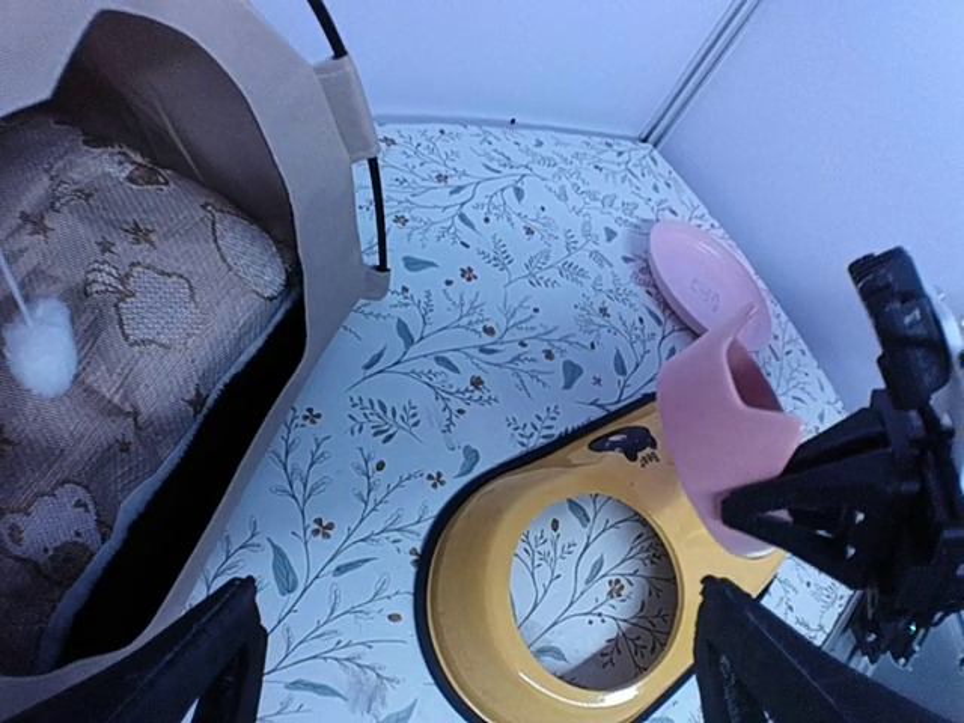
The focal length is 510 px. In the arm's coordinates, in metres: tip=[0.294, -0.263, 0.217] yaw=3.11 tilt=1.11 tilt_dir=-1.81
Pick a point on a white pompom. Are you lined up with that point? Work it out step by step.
White pompom: at (41, 350)
Spot straight below the gripper: (337, 645)
Error right in the image ≈ -0.154 m
Error up in the image ≈ 0.079 m
Image right, in the arm's axes = (cos(yaw), sin(yaw)) = (cos(3.11), sin(3.11)) = (-1.000, 0.032)
Image up, in the arm's axes = (-sin(yaw), cos(yaw)) = (-0.032, -1.000)
Move = error right × image right + error up × image up = -0.154 × (-1.000, 0.032) + 0.079 × (-0.032, -1.000) = (0.151, -0.084) m
New position = tip + move = (0.294, -0.263) + (0.151, -0.084) = (0.445, -0.347) m
Distance to move = √(0.151² + (-0.084)²) = 0.173 m
Lined up (within 0.02 m)? 0.173 ≥ 0.02, so no
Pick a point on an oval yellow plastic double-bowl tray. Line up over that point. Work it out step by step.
Oval yellow plastic double-bowl tray: at (484, 666)
Spot straight below the gripper: (337, 645)
Error right in the image ≈ 0.078 m
Error up in the image ≈ -0.009 m
Image right, in the arm's axes = (cos(yaw), sin(yaw)) = (cos(3.11), sin(3.11)) = (-1.000, 0.032)
Image up, in the arm's axes = (-sin(yaw), cos(yaw)) = (-0.032, -1.000)
Move = error right × image right + error up × image up = 0.078 × (-1.000, 0.032) + (-0.009) × (-0.032, -1.000) = (-0.078, 0.011) m
New position = tip + move = (0.294, -0.263) + (-0.078, 0.011) = (0.216, -0.252) m
Distance to move = √((-0.078)² + 0.011²) = 0.079 m
Lined up before moving (within 0.02 m)? 0.079 ≥ 0.02, so no
